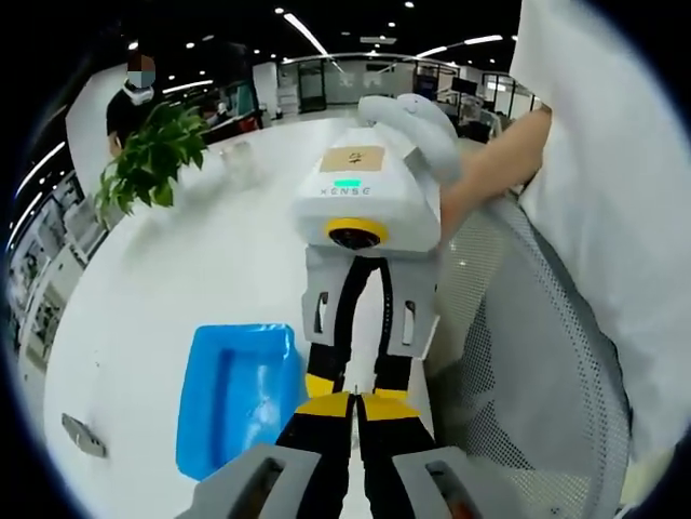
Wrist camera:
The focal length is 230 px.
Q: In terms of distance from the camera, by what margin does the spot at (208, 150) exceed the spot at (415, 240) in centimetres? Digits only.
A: 89.9
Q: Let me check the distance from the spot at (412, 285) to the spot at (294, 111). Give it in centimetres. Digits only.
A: 578.6
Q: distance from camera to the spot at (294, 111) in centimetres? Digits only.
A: 407.9
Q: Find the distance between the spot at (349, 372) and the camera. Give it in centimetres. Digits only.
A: 23.4
